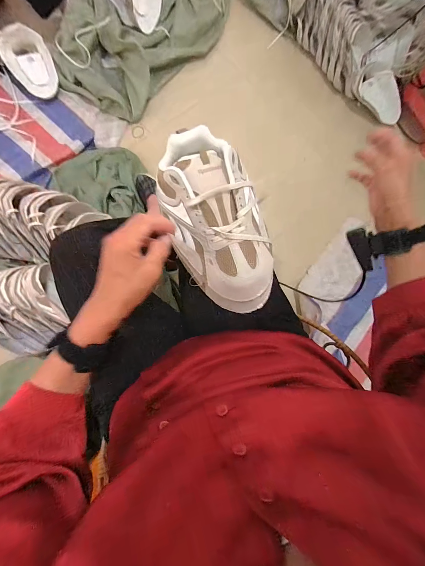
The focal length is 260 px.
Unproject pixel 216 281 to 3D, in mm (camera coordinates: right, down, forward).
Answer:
(6, -4, 414)

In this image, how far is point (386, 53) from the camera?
1.073m

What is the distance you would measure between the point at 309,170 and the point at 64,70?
1009 mm

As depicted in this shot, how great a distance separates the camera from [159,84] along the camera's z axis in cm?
104.2

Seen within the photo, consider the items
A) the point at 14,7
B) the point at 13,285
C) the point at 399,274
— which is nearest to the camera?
the point at 399,274

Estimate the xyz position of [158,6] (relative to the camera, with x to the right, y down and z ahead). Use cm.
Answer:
(-23.0, -119.8, 110.0)

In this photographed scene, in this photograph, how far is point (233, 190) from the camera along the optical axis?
389 millimetres

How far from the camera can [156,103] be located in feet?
3.364

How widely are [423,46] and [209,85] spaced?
84.8cm

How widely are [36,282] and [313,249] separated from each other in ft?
2.764

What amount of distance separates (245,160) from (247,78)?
0.313m

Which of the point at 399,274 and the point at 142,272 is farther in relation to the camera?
the point at 399,274

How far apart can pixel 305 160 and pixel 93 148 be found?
76.8 cm

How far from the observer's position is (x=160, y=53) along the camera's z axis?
3.590 feet

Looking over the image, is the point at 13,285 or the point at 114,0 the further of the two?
the point at 114,0

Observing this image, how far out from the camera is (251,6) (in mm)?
1177

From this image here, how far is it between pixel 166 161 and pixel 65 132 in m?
0.818

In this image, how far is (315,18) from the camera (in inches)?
41.24

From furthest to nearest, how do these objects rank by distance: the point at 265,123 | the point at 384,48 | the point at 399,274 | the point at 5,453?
1. the point at 384,48
2. the point at 265,123
3. the point at 399,274
4. the point at 5,453

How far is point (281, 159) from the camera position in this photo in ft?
3.020

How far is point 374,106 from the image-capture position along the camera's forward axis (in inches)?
39.65

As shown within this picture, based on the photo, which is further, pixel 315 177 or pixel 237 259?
pixel 315 177

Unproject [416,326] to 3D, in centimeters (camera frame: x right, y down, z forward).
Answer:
(28.6, 5.9, 35.8)
